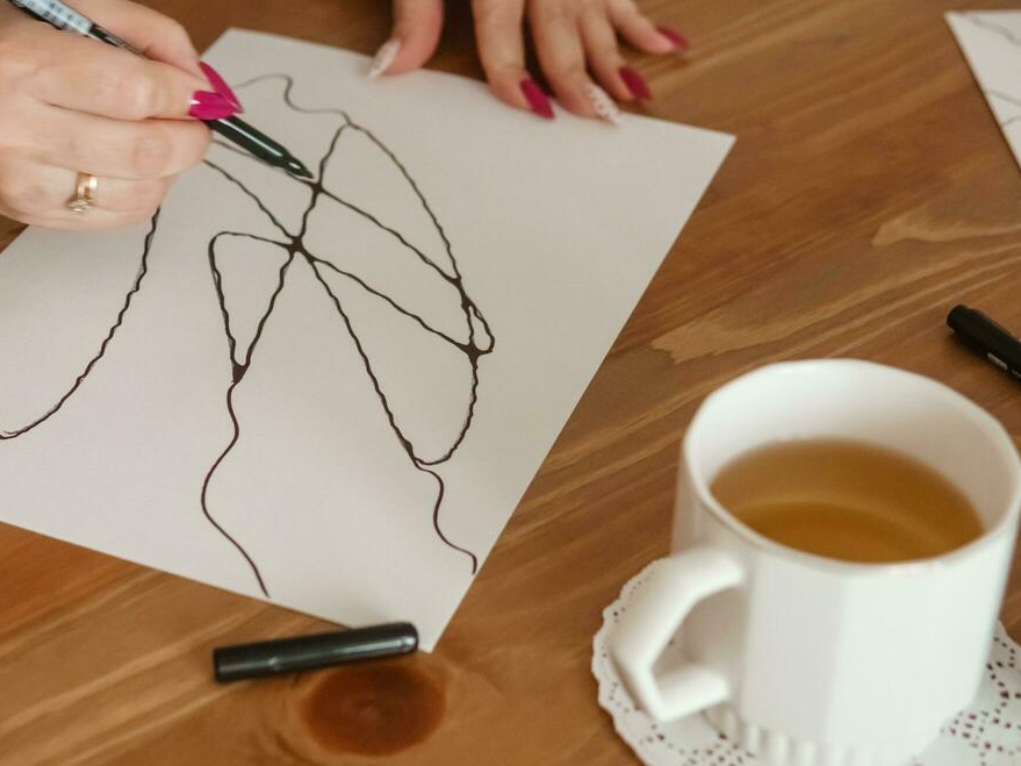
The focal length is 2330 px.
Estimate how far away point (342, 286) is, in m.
0.81
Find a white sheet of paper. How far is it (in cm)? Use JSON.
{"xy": [310, 351], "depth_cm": 78.0}
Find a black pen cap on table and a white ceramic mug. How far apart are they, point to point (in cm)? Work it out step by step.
Black pen cap on table: at (313, 650), depth ≈ 67.0 cm
White ceramic mug: at (812, 609), depth ≈ 58.9 cm
Gap across the image ≈ 13.0 cm
Depth gap = 67.0 - 58.9 = 8.1 cm
Straight-line distance = sqrt(gap across the image^2 + depth gap^2) = sqrt(13.0^2 + 8.1^2) = 15.3 cm
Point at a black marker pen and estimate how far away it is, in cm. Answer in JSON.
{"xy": [98, 33], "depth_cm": 79.3}
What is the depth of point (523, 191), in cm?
85.6
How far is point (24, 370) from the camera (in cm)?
77.8
